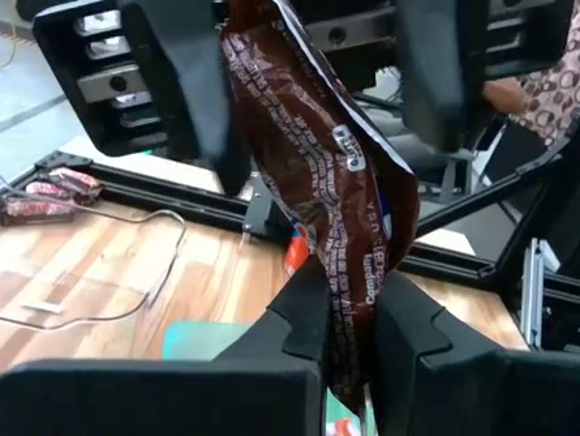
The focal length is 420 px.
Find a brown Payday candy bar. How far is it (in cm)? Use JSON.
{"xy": [338, 179], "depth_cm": 8.3}
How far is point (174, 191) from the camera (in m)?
0.67
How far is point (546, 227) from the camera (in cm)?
61.7
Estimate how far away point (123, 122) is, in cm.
17.5
